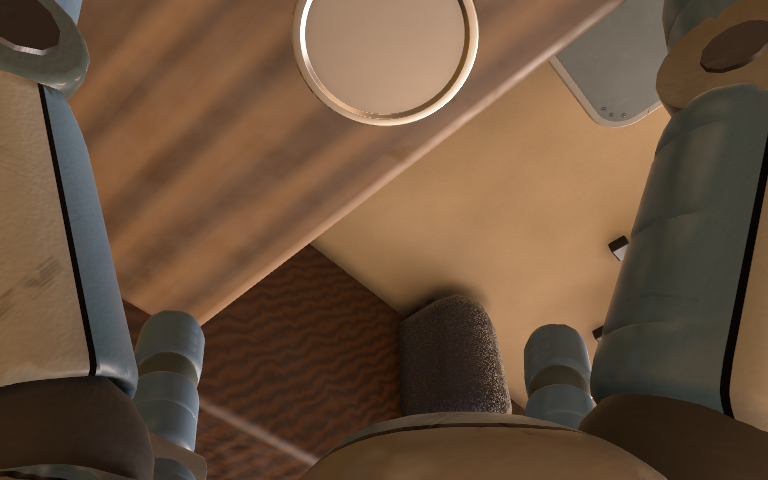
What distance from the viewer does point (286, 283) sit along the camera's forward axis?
52.26 inches

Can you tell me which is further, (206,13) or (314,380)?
(314,380)

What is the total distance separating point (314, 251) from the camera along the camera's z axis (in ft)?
4.907

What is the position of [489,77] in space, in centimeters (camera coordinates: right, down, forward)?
(7.7, -11.8, 40.8)

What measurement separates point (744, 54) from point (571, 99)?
1.279m

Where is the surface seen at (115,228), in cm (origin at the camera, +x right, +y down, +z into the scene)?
(-23.6, -1.0, 49.4)

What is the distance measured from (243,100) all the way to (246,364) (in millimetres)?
774

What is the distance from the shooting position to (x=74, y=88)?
2.94 inches

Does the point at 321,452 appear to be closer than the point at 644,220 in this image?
No

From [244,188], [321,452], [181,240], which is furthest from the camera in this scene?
[321,452]

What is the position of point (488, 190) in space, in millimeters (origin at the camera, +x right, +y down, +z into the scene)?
(263, -124, 1411)

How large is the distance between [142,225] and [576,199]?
1.175 meters

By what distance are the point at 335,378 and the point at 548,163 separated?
0.719 m

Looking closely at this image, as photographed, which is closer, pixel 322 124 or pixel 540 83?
pixel 322 124

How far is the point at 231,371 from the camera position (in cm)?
105.3

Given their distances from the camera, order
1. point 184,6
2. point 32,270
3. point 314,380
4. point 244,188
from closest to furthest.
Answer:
point 32,270, point 184,6, point 244,188, point 314,380

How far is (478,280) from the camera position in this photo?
1608 millimetres

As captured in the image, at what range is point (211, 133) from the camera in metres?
0.436

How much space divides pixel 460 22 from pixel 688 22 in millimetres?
208

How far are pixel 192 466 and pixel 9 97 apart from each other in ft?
0.355

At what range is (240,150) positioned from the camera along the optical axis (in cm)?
44.5

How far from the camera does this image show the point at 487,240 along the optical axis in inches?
59.62

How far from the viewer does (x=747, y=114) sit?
2.52 inches
